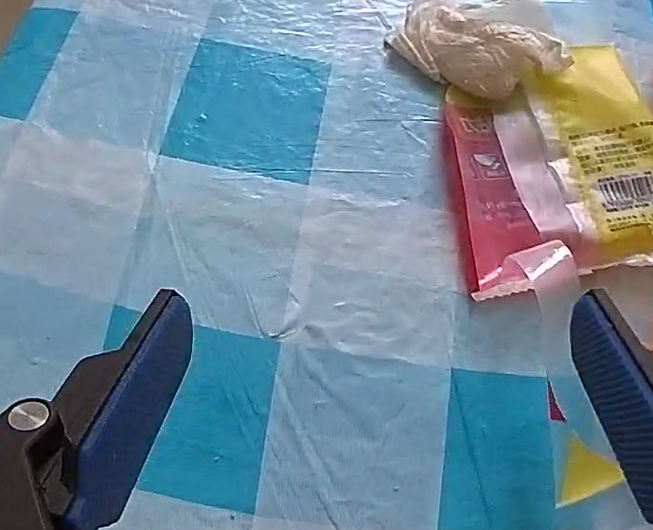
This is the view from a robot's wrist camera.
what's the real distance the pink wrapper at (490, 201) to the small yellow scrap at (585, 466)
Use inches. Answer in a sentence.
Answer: The real-world distance between the pink wrapper at (490, 201) and the small yellow scrap at (585, 466) is approximately 3.9 inches.
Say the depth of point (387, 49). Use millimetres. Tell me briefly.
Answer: The z-distance from the camera to point (387, 49) is 230 millimetres.
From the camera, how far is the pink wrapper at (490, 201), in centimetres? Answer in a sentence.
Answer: The pink wrapper at (490, 201) has a depth from the camera of 20.2 centimetres.
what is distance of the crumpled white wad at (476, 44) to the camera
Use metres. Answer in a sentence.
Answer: Looking through the camera, the crumpled white wad at (476, 44) is about 0.216 metres away.
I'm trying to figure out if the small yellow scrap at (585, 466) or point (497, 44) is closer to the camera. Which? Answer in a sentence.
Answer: Of the small yellow scrap at (585, 466) and point (497, 44), the shallower in depth is the small yellow scrap at (585, 466).
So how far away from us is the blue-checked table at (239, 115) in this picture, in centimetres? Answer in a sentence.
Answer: In this image, the depth of the blue-checked table at (239, 115) is roughly 21.2 centimetres.
